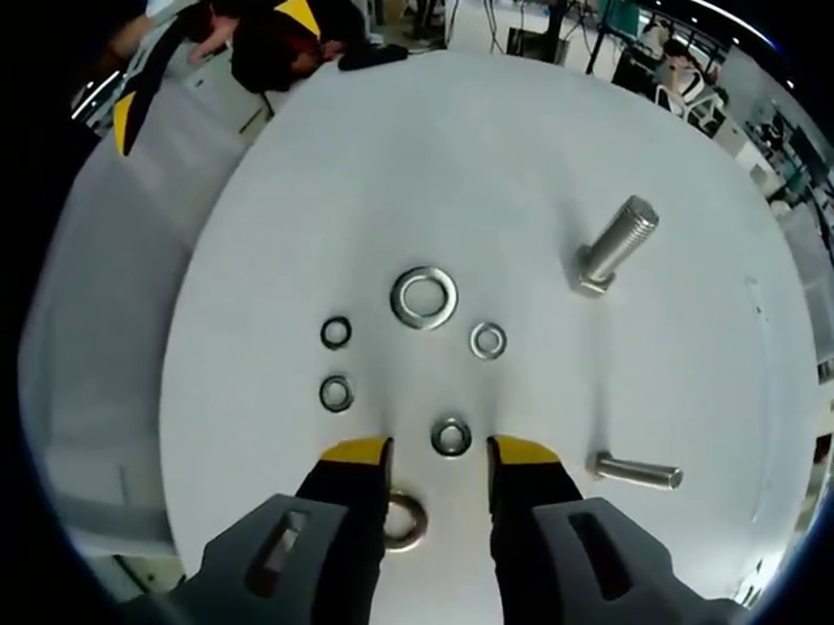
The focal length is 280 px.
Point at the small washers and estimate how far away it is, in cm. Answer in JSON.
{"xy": [452, 436], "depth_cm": 12.6}
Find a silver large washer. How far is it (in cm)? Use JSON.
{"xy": [424, 297], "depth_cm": 15.0}
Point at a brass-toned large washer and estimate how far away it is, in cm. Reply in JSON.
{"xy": [405, 522], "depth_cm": 11.1}
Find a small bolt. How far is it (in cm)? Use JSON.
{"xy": [637, 473], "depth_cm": 8.4}
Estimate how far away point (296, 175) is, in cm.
19.1
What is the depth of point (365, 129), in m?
0.21
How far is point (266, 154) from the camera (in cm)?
21.0
